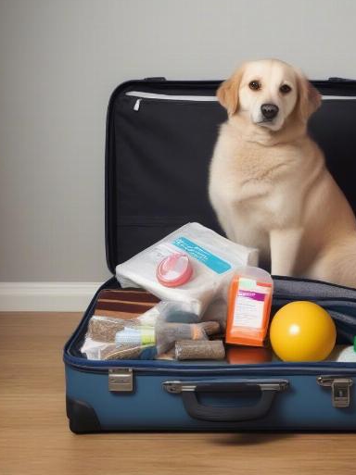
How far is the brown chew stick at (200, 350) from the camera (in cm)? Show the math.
Edge pixels: (174, 350), (225, 350)
Real size ≈ 8.4 cm
Size in pixels = 225 - 174 = 51 px
Focal length ≈ 800 px
Depth = focal length * real size / size in pixels = 800 * 8.4 / 51 = 131.8 cm
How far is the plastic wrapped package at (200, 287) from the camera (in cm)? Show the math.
Edge pixels: (115, 267), (225, 311)
Real size ≈ 22.3 cm
Size in pixels = sqrt((225 - 115)^2 + (311 - 267)^2) = 118 px
Depth = focal length * real size / size in pixels = 800 * 22.3 / 118 = 151.2 cm
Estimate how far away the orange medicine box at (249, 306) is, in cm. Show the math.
Edge pixels: (252, 267), (245, 346)
Real size ≈ 13.9 cm
Size in pixels = sqrt((252 - 245)^2 + (346 - 267)^2) = 79 px
Depth = focal length * real size / size in pixels = 800 * 13.9 / 79 = 140.8 cm
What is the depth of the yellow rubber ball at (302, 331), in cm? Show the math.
Edge pixels: (268, 332), (336, 332)
Real size ≈ 11.2 cm
Size in pixels = 336 - 268 = 68 px
Depth = focal length * real size / size in pixels = 800 * 11.2 / 68 = 131.8 cm
